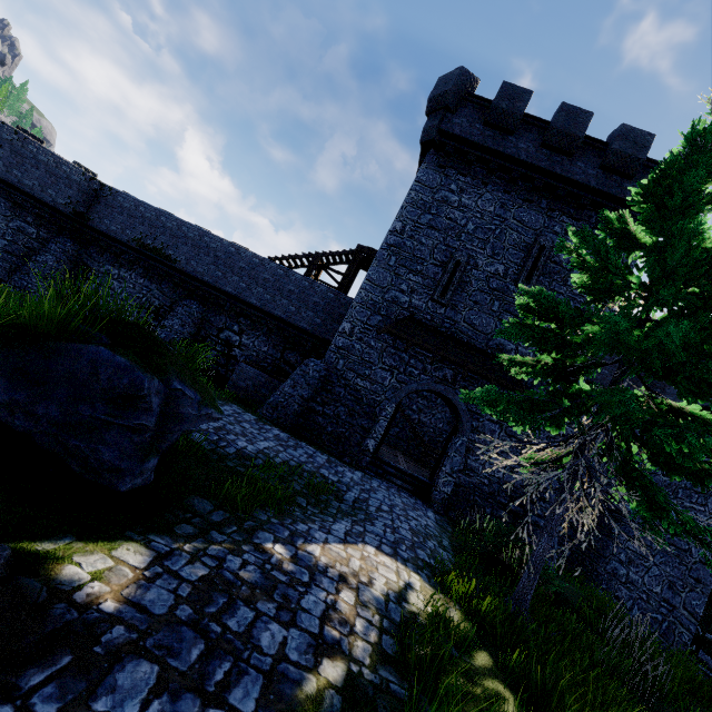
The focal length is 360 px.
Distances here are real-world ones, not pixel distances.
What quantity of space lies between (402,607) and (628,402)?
4179 millimetres

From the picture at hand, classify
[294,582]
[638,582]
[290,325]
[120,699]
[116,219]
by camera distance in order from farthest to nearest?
[116,219], [290,325], [638,582], [294,582], [120,699]

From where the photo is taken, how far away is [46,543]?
10.2ft

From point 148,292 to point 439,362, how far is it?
16288 millimetres

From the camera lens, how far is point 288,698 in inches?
109

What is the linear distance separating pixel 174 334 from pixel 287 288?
20.2 ft

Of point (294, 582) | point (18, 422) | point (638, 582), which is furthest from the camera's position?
point (638, 582)

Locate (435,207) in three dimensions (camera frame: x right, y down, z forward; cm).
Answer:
(344, -643, 1541)

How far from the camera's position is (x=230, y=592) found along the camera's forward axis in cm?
359

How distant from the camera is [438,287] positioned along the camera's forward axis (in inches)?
583

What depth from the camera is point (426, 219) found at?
15375mm

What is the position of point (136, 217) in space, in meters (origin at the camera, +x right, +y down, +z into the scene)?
(-12.27, -7.73, 19.88)

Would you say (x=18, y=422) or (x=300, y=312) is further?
(x=300, y=312)

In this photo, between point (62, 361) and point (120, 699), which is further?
point (62, 361)

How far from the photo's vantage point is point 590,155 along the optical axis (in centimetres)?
1470

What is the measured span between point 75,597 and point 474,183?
17376 mm

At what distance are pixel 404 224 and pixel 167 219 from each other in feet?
43.9

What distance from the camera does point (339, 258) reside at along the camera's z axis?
68.2 feet

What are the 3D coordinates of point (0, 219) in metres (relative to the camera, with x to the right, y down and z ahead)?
(-18.61, -7.14, 18.64)

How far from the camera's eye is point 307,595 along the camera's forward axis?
416 centimetres

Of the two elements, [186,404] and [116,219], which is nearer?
[186,404]

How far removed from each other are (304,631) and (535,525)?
1233 centimetres

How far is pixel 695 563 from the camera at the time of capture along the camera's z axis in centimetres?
1127
